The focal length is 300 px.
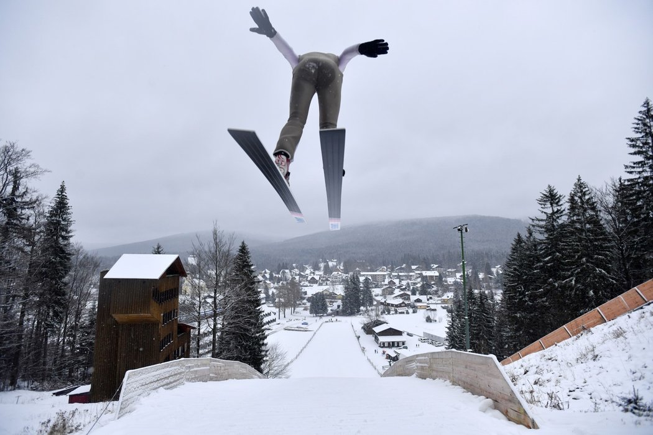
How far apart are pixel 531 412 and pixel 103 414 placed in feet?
19.6

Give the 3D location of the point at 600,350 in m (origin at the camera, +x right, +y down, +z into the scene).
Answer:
(5.29, 2.58, 5.73)

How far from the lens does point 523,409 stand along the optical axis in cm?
352

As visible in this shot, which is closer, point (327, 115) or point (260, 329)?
point (327, 115)

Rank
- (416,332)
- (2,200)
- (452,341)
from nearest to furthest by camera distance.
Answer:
(2,200) → (452,341) → (416,332)

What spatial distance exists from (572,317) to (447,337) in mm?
17751

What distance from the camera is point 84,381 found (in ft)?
64.3

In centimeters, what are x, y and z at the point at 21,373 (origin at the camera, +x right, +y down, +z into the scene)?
(-1822, 931, 1773)

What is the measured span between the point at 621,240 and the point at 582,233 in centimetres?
187

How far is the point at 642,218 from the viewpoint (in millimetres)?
16375

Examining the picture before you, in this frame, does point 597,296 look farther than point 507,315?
No

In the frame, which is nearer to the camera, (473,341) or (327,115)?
(327,115)

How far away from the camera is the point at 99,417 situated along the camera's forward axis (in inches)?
168

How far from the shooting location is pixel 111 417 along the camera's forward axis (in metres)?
4.28

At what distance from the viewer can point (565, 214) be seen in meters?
21.4

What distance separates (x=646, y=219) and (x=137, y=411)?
23.6m

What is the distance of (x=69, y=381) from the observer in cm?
1938

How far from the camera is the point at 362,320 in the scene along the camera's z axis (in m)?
64.5

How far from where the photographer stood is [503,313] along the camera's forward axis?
26.8 m

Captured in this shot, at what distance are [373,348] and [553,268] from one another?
1002 inches

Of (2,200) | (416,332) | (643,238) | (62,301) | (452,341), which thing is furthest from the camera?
(416,332)

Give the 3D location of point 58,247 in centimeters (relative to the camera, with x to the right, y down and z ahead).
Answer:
(-1790, 197, 1980)

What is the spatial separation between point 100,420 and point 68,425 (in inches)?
34.1
